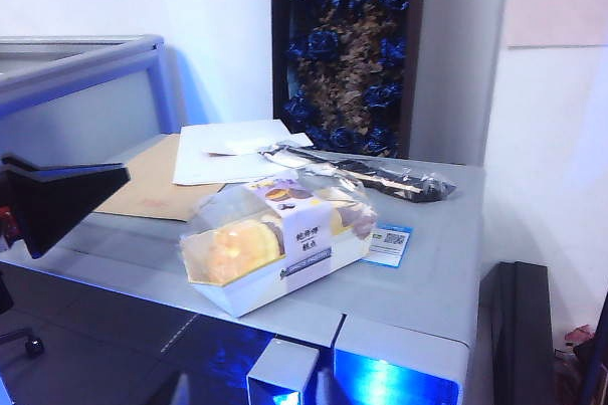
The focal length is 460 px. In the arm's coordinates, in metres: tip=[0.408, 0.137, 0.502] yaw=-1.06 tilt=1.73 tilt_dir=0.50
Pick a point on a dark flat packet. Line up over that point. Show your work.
Dark flat packet: at (370, 174)
Where the gripper would land: below the picture
Offset right in the picture ≈ 0.079 m
Offset up in the picture ≈ 0.386 m
Picture right, in the arm's axes = (cos(yaw), sin(yaw)) = (cos(-1.06), sin(-1.06)) = (0.489, -0.872)
Picture up, in the arm's axes = (-sin(yaw), cos(yaw)) = (0.872, 0.489)
Move = offset right · picture right + offset up · picture up = 0.079 · (0.489, -0.872) + 0.386 · (0.872, 0.489) = (0.375, 0.120) m
New position = tip + move = (0.408, 0.137) + (0.375, 0.120) = (0.783, 0.257) m
Length of the move = √(0.375² + 0.120²) = 0.394 m
Lined up before the move (within 0.02 m)? 0.394 ≥ 0.02, so no
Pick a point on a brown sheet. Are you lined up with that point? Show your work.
Brown sheet: at (164, 185)
Where the gripper would land: below the picture
Offset right in the picture ≈ -0.147 m
Offset up in the picture ≈ 0.391 m
Picture right, in the arm's axes = (cos(yaw), sin(yaw)) = (cos(-1.06), sin(-1.06)) = (0.489, -0.872)
Picture up, in the arm's axes = (-sin(yaw), cos(yaw)) = (0.872, 0.489)
Move = offset right · picture right + offset up · picture up = -0.147 · (0.489, -0.872) + 0.391 · (0.872, 0.489) = (0.269, 0.319) m
New position = tip + move = (0.408, 0.137) + (0.269, 0.319) = (0.677, 0.456) m
Length of the move = √(0.269² + 0.319²) = 0.417 m
Lined up (within 0.02 m)? 0.417 ≥ 0.02, so no
